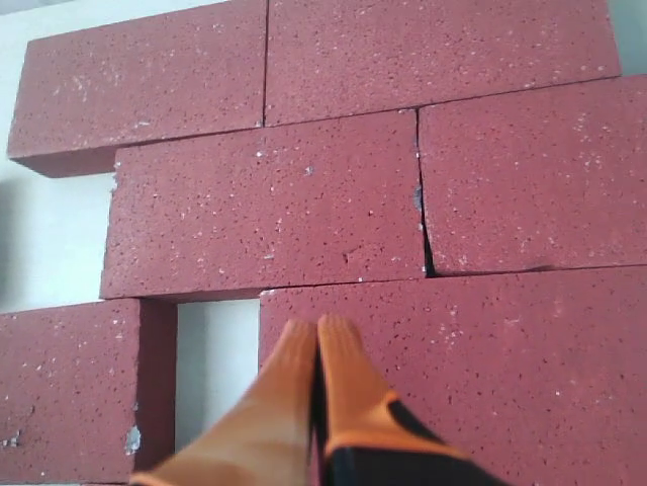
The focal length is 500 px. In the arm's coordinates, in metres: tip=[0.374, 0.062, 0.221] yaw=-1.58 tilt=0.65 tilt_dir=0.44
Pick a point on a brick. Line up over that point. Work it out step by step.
Brick: at (88, 369)
Where the gripper would land: (415, 344)
Offset right in the picture ≈ -0.230 m
Offset up in the picture ≈ -0.021 m
Picture right, in the arm's axes = (cos(yaw), sin(yaw)) = (cos(-1.58), sin(-1.58)) = (-0.009, -1.000)
Picture up, in the arm's axes = (-sin(yaw), cos(yaw)) = (1.000, -0.009)
Move = offset right × picture right + offset up × picture up = -0.230 × (-0.009, -1.000) + (-0.021) × (1.000, -0.009) = (-0.019, 0.230) m
Goal = tip + move = (0.374, 0.062) + (-0.019, 0.230) = (0.355, 0.292) m
Length of the move = √((-0.019)² + 0.230²) = 0.231 m
Lined up already (within 0.02 m)? 0.231 ≥ 0.02, so no
